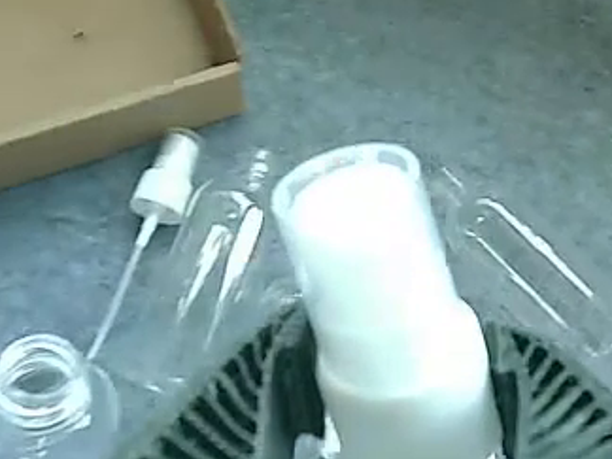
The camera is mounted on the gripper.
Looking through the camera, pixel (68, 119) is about 37 cm away.
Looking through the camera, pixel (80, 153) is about 40 cm away.
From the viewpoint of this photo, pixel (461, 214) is 41 cm away.
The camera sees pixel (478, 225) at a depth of 40 cm.
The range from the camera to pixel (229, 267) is 39 cm.
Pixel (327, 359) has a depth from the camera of 12 cm.
